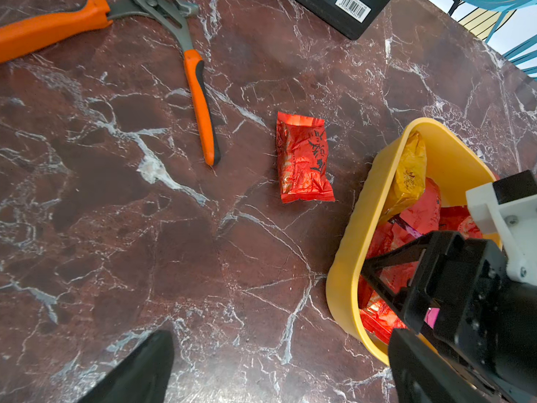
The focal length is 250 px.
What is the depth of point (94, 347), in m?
0.184
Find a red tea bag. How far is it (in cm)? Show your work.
Position in the image: (301, 138)
Opposite edges: (299, 115), (308, 200)
Size in the image = sqrt((308 - 299)^2 + (200 - 115)^2) = 85 px
Actual size ≈ 9.3 cm
Depth = focal length * actual size / size in the image = 250 * 9.3 / 85 = 27.4 cm
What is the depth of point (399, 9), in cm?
41.4
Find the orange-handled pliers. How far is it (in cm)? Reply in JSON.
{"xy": [19, 38], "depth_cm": 19.2}
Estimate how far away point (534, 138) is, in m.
0.492
